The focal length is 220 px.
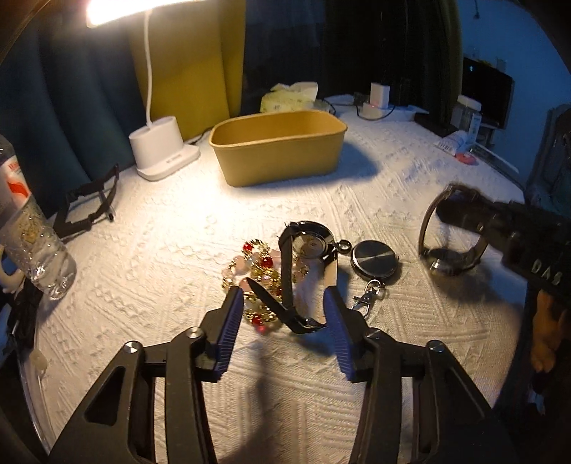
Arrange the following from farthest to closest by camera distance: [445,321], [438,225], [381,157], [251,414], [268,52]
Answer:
[268,52] → [381,157] → [438,225] → [445,321] → [251,414]

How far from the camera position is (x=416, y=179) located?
247 mm

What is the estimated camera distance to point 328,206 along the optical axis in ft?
0.714

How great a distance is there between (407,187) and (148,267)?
0.296m

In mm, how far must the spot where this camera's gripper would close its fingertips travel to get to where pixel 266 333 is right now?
31

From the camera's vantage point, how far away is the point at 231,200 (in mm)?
235

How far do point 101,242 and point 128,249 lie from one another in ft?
0.188

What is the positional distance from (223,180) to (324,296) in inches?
8.21

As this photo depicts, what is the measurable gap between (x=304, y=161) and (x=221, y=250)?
5.24 inches

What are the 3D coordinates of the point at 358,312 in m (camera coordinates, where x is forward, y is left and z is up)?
(0.092, -0.034, -0.036)

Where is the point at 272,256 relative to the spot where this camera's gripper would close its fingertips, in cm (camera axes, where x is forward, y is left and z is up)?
(4.3, 0.8, 1.7)

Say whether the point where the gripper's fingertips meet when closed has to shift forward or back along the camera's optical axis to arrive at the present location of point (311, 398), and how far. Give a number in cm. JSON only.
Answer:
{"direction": "back", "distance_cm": 3.1}

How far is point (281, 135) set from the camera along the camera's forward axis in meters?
0.313

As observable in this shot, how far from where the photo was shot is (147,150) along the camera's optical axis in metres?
0.286

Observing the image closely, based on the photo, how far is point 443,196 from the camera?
118mm

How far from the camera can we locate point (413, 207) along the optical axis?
0.688ft

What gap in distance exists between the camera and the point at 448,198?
0.382 ft

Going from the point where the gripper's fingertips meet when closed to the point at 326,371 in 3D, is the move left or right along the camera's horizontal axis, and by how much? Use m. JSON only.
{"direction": "right", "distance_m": 0.026}

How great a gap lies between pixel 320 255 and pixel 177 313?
114 mm

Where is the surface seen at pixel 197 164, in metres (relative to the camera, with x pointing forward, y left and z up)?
(0.311, 0.132, 0.108)

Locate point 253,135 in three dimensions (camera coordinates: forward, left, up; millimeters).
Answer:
(305, 45, 148)

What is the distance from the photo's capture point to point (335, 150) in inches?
9.26

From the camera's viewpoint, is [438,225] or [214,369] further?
[438,225]

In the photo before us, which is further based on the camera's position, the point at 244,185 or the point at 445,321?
the point at 244,185

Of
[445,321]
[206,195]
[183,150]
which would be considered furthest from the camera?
[183,150]

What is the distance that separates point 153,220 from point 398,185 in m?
0.292

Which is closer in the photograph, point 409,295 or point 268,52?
point 409,295
